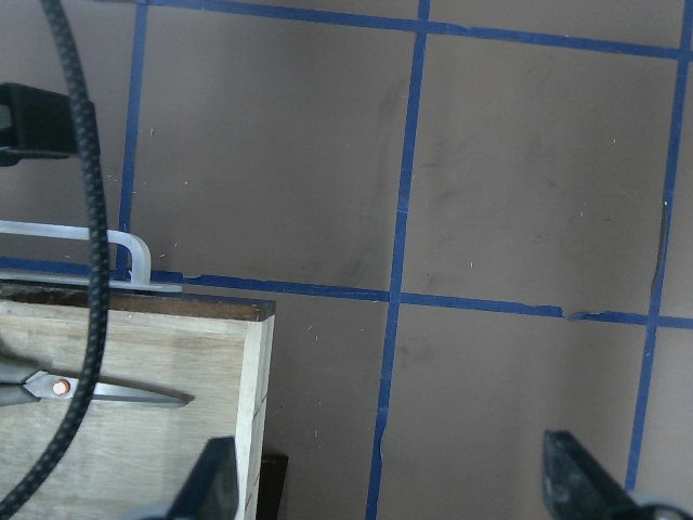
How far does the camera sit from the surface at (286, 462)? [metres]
~0.452 m
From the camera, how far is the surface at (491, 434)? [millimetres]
~460 mm
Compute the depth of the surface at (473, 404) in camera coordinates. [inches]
~18.0 in
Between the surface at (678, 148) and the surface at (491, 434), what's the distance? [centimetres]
~30.8 cm
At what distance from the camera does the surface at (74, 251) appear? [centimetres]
~44.3 cm
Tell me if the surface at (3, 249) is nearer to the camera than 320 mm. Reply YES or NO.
NO
